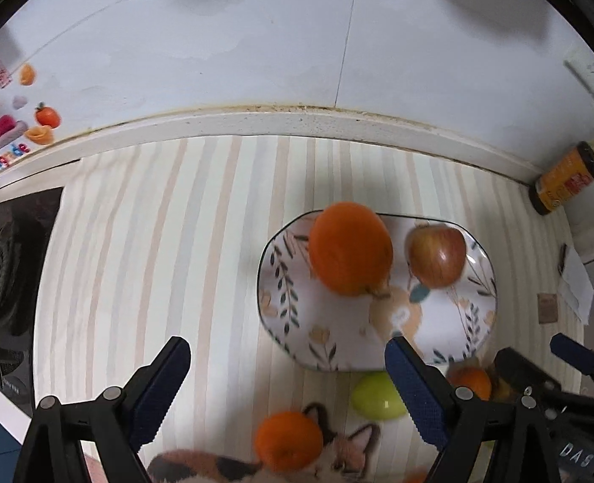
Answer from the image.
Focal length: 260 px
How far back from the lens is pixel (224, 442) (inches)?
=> roughly 7.9 in
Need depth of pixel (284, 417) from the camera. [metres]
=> roughly 0.192 m
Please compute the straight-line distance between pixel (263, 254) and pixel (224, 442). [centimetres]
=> roughly 20.3 cm
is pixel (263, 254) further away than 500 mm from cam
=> no
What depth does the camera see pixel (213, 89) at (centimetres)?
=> roughly 26.8 cm
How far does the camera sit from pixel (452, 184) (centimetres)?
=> roughly 32.0 cm
